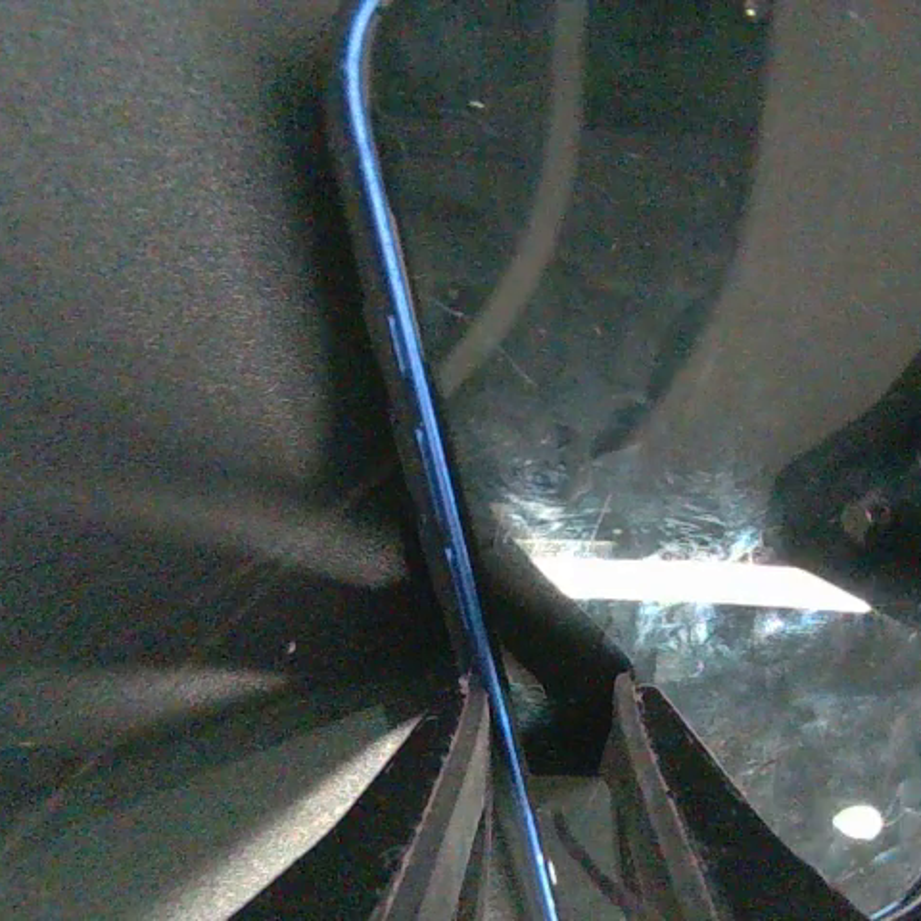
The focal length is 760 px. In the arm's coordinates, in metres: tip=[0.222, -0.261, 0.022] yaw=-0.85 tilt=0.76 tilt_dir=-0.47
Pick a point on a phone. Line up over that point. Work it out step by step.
Phone: pixel (661, 231)
Spot straight below the gripper: (478, 684)
Error right in the image: about 0.014 m
Error up in the image: about 0.061 m
Image right, in the arm's axes = (cos(yaw), sin(yaw)) = (cos(-0.85), sin(-0.85)) = (0.660, -0.751)
Image up, in the arm's axes = (-sin(yaw), cos(yaw)) = (0.751, 0.660)
Move = error right * image right + error up * image up = 0.014 * (0.660, -0.751) + 0.061 * (0.751, 0.660) = (0.055, 0.030) m
Target = tip + move = (0.222, -0.261) + (0.055, 0.030) = (0.277, -0.231) m
Length of the move = sqrt(0.055^2 + 0.030^2) = 0.063 m
Already lined up (within 0.02 m)? 0.063 >= 0.02, so no
